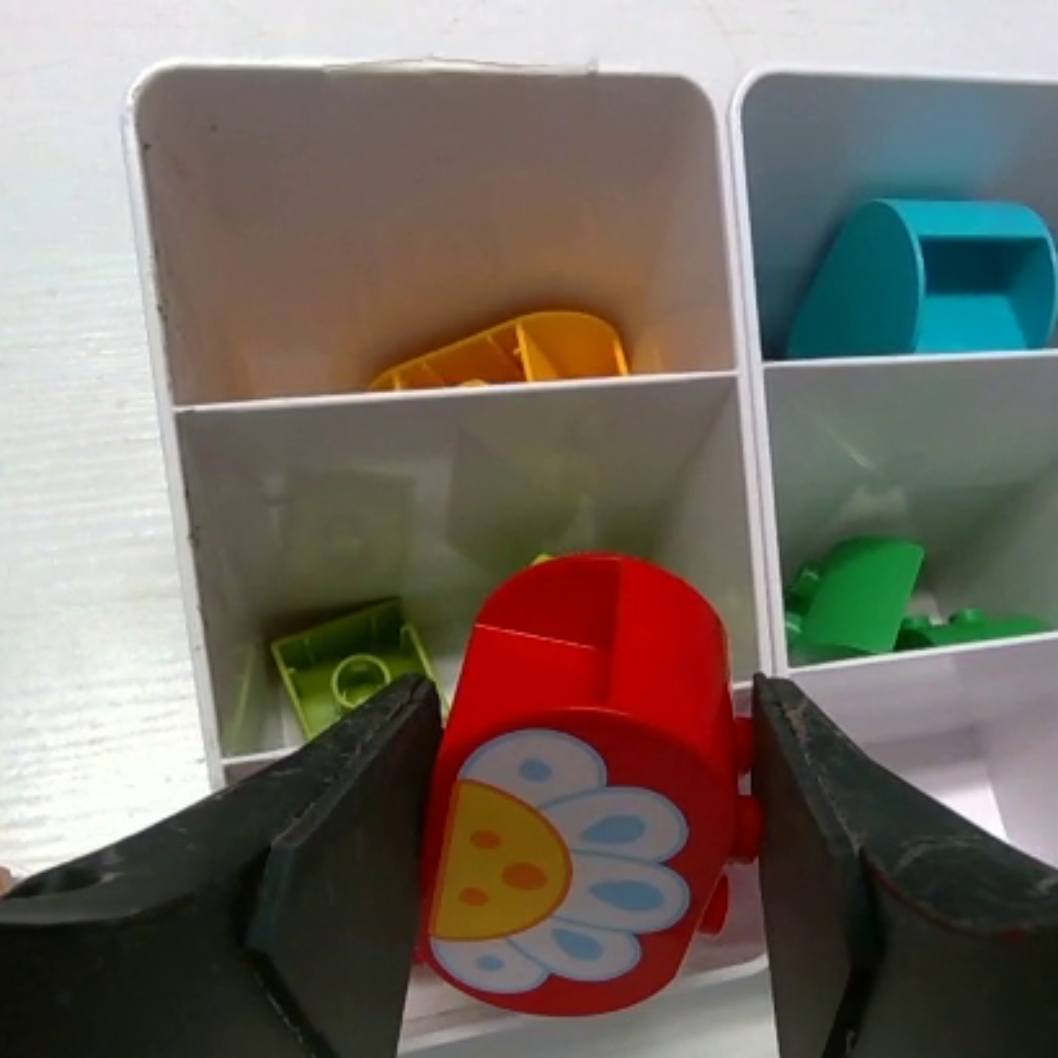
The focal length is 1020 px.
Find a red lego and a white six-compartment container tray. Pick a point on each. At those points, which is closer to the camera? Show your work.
Red lego: at (589, 816), depth ≈ 12.3 cm
White six-compartment container tray: at (344, 218), depth ≈ 18.5 cm
Depths: 12.3 < 18.5
Closer: red lego
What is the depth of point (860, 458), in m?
0.22
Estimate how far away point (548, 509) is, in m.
0.21
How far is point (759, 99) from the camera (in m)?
0.18
